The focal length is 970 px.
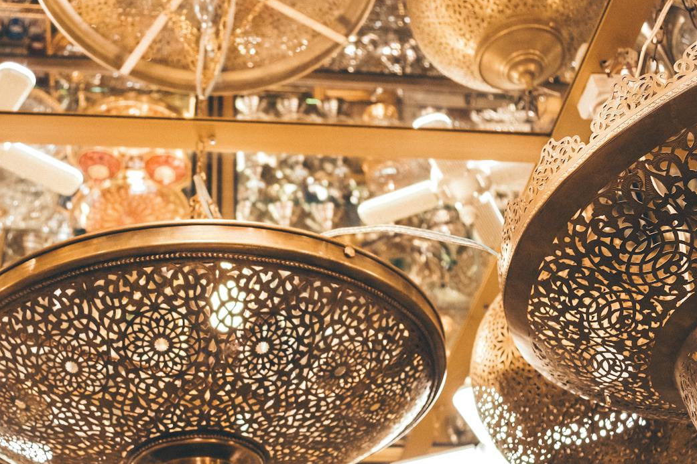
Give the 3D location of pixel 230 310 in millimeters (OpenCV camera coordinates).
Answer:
(-112, 74, 908)

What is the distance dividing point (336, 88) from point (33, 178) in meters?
0.80

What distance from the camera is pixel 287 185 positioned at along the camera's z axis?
2636 millimetres

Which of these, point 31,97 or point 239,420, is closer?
point 239,420

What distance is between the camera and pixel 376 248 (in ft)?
9.05

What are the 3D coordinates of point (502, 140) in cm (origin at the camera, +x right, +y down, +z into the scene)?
(25, -15, 164)

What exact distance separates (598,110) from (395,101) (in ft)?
5.36

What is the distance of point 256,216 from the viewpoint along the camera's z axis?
265cm

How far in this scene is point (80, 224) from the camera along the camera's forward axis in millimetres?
2308

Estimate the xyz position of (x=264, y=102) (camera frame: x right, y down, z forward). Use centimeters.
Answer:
(-21, -31, 237)

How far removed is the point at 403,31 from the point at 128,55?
2.99 feet

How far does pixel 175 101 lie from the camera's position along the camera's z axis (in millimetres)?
2358

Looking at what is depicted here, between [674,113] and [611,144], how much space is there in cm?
5

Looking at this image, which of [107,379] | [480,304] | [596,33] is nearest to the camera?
[107,379]

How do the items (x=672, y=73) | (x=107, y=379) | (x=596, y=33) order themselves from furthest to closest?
(x=596, y=33), (x=107, y=379), (x=672, y=73)

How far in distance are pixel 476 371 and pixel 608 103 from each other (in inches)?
22.1

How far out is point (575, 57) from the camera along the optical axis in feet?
5.65

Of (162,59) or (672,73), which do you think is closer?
(672,73)

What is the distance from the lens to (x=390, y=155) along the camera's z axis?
5.40 ft

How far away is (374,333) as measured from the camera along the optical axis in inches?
38.6

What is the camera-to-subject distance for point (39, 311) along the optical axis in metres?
0.91

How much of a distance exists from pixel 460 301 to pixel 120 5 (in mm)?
1690

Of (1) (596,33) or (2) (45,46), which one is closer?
(1) (596,33)
